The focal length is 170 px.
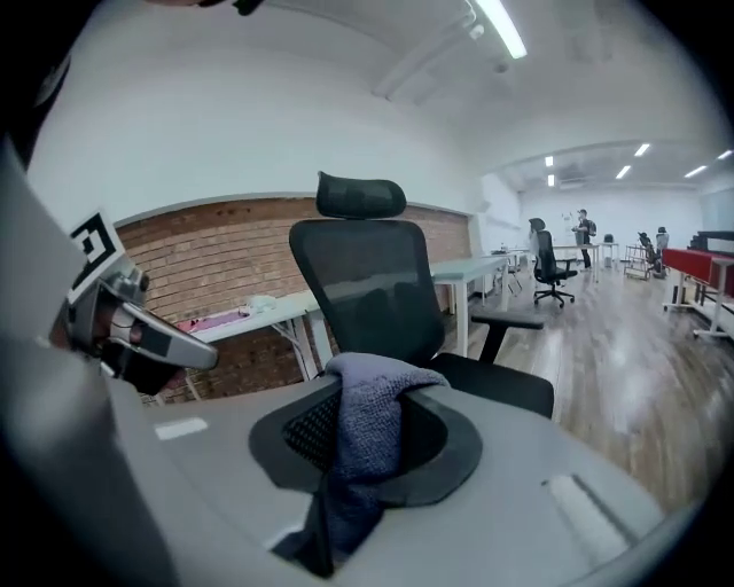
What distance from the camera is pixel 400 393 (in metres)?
0.078

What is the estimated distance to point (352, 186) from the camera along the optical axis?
51.1cm

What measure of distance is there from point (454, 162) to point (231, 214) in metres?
2.822

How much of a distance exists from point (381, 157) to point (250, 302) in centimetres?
153.3

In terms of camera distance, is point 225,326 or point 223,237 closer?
point 225,326

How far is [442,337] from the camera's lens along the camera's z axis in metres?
0.657

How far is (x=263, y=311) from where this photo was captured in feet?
2.155

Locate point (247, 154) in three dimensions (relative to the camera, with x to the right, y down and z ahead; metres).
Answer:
(-0.744, -0.846, 0.746)

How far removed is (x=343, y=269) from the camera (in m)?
0.468

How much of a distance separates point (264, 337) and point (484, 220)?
3354 millimetres

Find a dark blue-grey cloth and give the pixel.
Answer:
(367, 424)

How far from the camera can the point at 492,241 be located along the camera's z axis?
2.681m

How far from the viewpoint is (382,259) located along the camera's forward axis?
545 millimetres

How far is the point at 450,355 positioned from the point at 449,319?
1582mm

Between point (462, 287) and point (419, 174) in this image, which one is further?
point (419, 174)

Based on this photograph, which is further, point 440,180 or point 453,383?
point 440,180

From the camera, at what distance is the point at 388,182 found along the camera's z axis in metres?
0.584

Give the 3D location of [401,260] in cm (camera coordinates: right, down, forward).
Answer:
(10.8, -11.5, 58.7)
